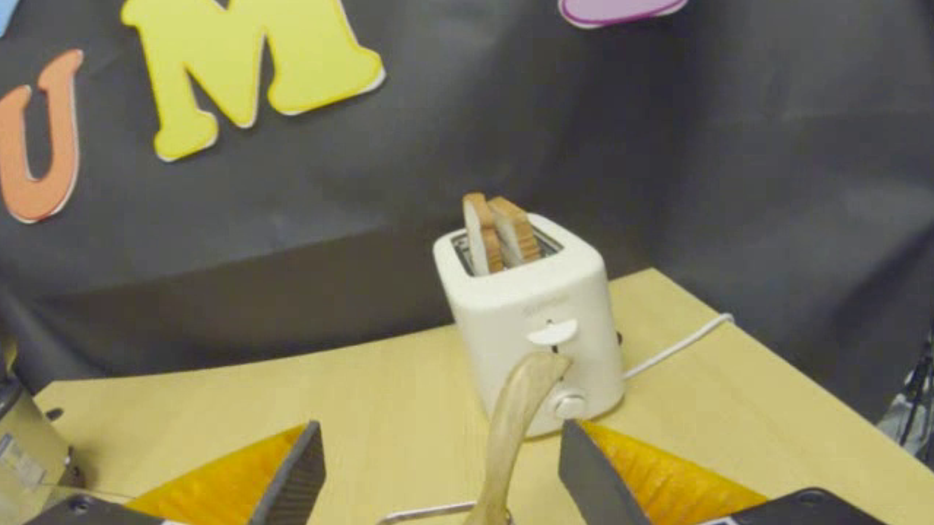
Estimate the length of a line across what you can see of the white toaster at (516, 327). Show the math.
True span: about 11.9 cm
Edge pixels: (464, 345), (609, 295)
Apparent span = sqrt((609 - 464)^2 + (345 - 295)^2) = 153 px
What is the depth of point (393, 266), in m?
0.606
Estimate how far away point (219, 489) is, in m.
0.100
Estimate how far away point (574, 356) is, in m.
0.351
